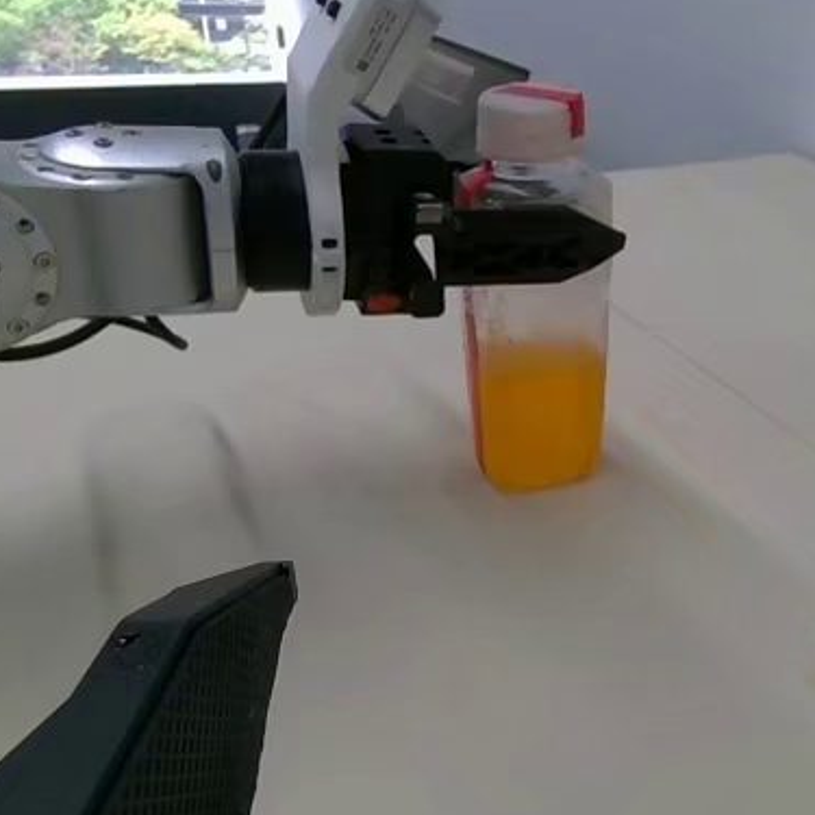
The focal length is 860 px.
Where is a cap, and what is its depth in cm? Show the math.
Location: (531, 122)
Edges: (479, 122), (585, 122)
Span in pixels = 585 - 479 = 106 px
Real span ≈ 3.8 cm
Depth = focal length · real span / span in pixels = 860 · 3.8 / 106 = 30.8 cm
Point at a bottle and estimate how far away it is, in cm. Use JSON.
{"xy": [535, 340], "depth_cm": 33.2}
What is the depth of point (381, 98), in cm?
28.6
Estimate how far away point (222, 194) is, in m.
0.28
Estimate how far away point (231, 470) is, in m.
0.39
